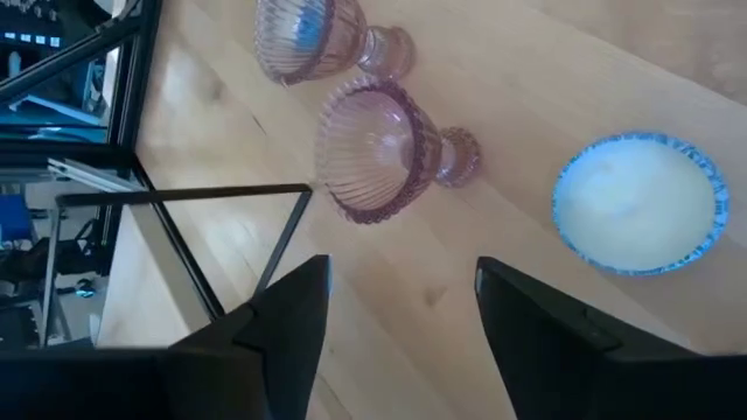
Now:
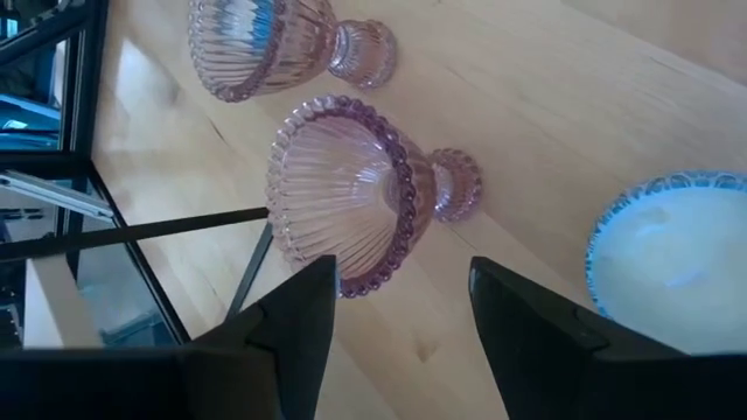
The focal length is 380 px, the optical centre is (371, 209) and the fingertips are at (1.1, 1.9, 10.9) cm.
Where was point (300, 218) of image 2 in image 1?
[337, 171]
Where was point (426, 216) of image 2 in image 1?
[431, 175]
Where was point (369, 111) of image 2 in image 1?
[398, 87]
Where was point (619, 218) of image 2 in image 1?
[575, 167]
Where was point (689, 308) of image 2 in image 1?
[625, 232]
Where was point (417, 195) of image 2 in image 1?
[426, 157]
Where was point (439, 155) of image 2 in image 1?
[446, 132]
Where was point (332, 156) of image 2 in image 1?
[364, 125]
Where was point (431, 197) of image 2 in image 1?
[437, 161]
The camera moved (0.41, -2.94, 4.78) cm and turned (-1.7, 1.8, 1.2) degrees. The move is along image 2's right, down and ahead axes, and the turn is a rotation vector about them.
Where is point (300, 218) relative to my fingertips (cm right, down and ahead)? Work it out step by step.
Same point in image 1: (337, 171)
Lens distortion: small
With the camera's turn undone = (337, 171) rotated by (1.7, -1.8, -1.2) degrees = (324, 160)
Shift in y = 160 − 218 = -58 px
Pixels from centre = 160 − 209 = -49 px
Depth = (focal length × move down − pixels from centre × move ahead) ÷ shift = (380 × (-2.94) − (-49) × 4.78) ÷ (-58) = (-1117.2 − (-234.22)) ÷ (-58) = -882.98 ÷ (-58) = 15.2 cm
Right of the camera = (x − centre x) × depth ÷ focal length = (300 − 371) × 15.2 ÷ 380 = -2.8 cm
Down from the camera = (y − centre y) × depth ÷ focal length = (218 − 209) × 15.2 ÷ 380 = 0.4 cm
From the fingertips = (right, down, depth) − fingertips = (-2.8, 0.4, 15.2) − (1.1, 1.9, 10.9) = (-3.9, -1.5, 4.3) cm
Would closing now pinch that exact spot? no
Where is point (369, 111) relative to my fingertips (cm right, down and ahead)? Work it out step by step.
Same point in image 1: (398, 87)
Lens distortion: small
With the camera's turn undone = (398, 87) rotated by (1.7, -1.8, -1.2) degrees = (384, 74)
Shift in y = 74 − 111 = -37 px
Pixels from centre = 74 − 209 = -135 px
Depth = (focal length × move down − pixels from centre × move ahead) ÷ shift = (380 × (-2.94) − (-135) × 4.78) ÷ (-37) = (-1117.2 − (-645.3)) ÷ (-37) = -471.9 ÷ (-37) = 12.8 cm
Right of the camera = (x − centre x) × depth ÷ focal length = (369 − 371) × 12.8 ÷ 380 = -0.1 cm
Down from the camera = (y − centre y) × depth ÷ focal length = (111 − 209) × 12.8 ÷ 380 = -3.3 cm
From the fingertips = (right, down, depth) − fingertips = (-0.1, -3.3, 12.8) − (1.1, 1.9, 10.9) = (-1.2, -5.2, 1.9) cm
Would closing now pinch that exact spot? no
